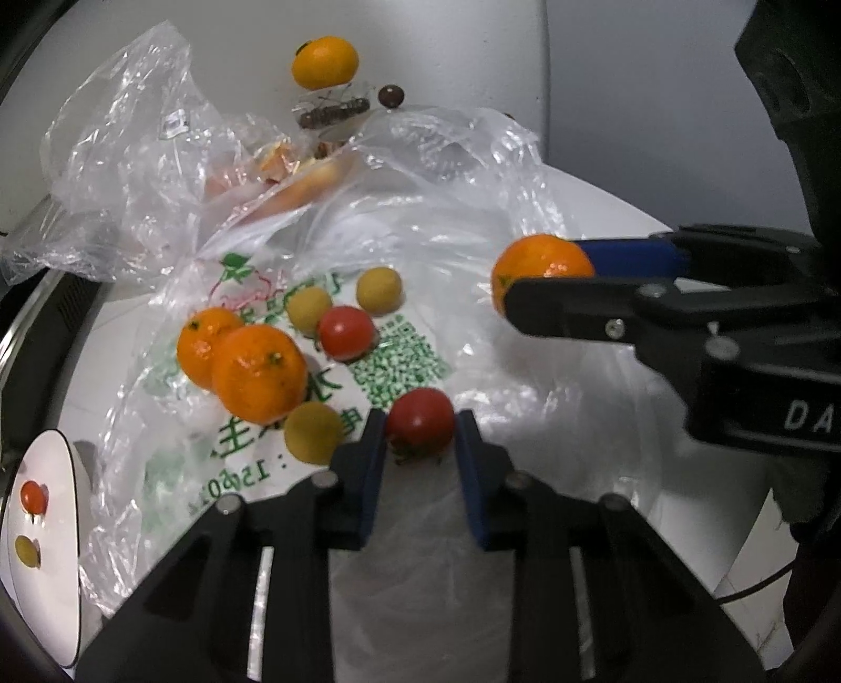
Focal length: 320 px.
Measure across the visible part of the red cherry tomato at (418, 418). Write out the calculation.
Actual size ≈ 2.6 cm
Edge pixels: (415, 389), (424, 457)
Size in the image = sqrt((424 - 415)^2 + (457 - 389)^2) = 69 px
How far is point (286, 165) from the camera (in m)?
0.326
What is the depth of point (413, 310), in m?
0.181
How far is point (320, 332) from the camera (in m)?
0.152
